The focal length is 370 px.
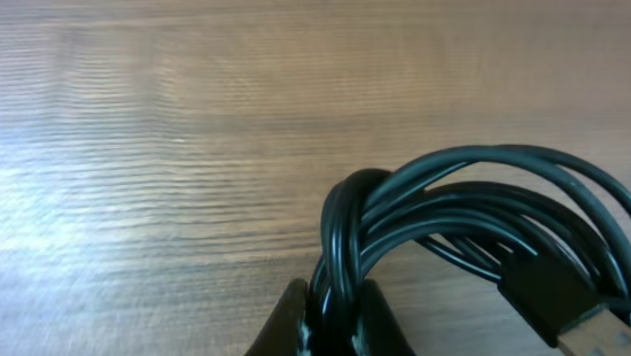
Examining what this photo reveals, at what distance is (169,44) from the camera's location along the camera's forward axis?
166 mm

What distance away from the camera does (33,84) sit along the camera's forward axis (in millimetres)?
156

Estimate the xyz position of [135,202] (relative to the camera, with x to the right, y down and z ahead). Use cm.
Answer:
(-7.0, 1.0, 14.9)

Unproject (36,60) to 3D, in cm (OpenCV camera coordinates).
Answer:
(-11.6, -4.9, 15.8)

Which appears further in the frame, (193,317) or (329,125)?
(329,125)

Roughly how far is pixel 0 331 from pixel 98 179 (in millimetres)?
59

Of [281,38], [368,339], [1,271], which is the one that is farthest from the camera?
[281,38]

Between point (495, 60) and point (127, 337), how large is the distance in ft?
0.66

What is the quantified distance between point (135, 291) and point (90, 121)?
7.1 centimetres

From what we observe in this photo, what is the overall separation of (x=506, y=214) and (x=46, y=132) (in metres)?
0.17

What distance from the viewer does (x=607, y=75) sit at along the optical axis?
0.19 meters

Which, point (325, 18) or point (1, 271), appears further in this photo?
point (325, 18)

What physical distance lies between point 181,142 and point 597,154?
7.68 inches

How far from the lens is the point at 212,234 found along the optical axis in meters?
0.15

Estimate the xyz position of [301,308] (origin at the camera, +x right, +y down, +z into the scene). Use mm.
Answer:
(-3, 27, 77)

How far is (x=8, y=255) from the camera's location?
140 mm

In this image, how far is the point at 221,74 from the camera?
0.17 m

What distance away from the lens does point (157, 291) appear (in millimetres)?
143

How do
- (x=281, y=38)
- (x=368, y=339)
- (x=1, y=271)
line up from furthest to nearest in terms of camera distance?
(x=281, y=38) → (x=1, y=271) → (x=368, y=339)

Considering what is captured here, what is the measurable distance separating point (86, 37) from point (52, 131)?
0.04m

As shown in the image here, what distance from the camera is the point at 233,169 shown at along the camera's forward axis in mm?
156

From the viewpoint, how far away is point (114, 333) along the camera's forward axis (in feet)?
0.45
